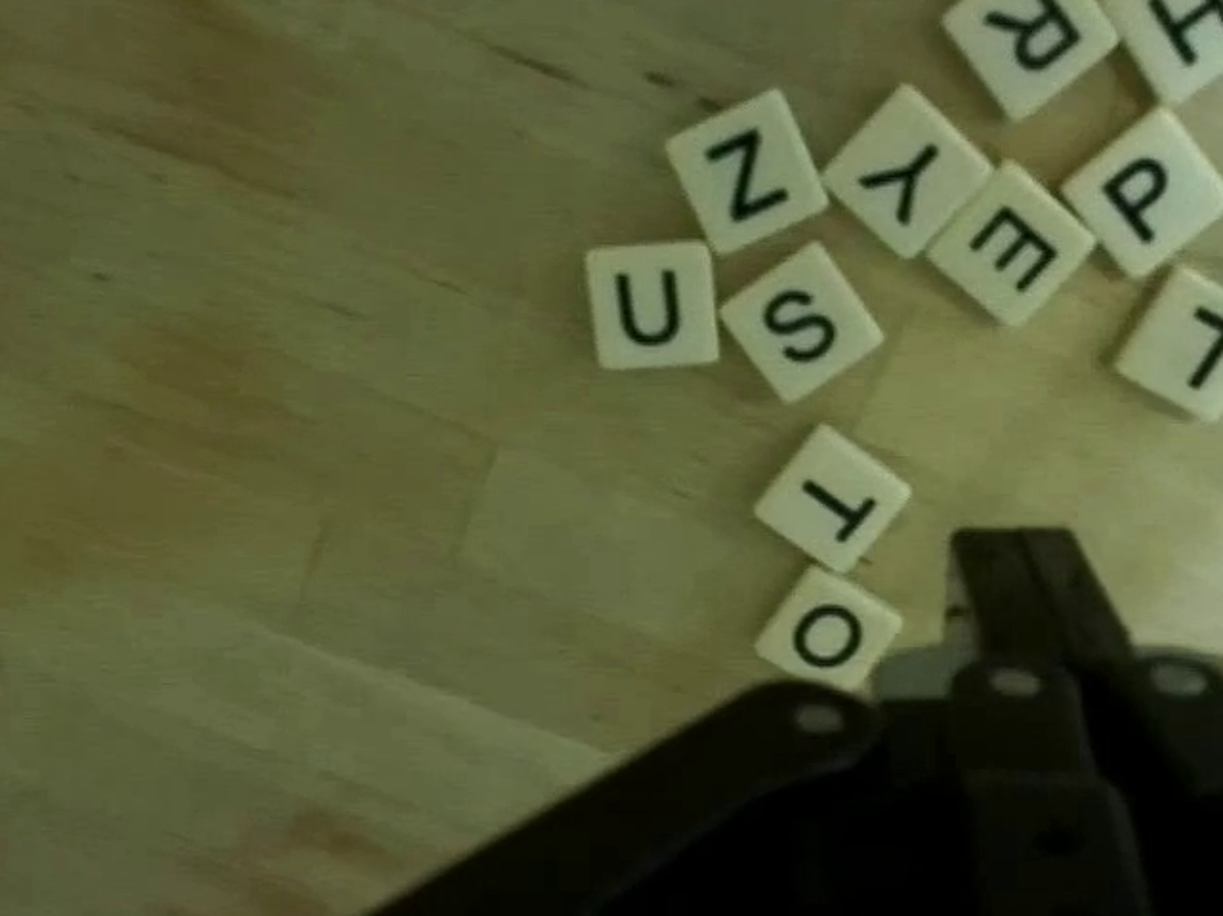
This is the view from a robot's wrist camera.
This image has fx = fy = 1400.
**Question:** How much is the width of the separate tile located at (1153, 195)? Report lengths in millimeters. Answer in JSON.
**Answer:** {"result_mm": 19}

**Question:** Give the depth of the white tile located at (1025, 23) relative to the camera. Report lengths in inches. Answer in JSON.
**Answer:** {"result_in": 7.8}

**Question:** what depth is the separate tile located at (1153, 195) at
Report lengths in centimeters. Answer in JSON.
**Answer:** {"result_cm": 20.7}

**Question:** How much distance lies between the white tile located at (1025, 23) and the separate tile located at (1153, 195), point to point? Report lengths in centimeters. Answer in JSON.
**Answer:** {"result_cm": 3.2}

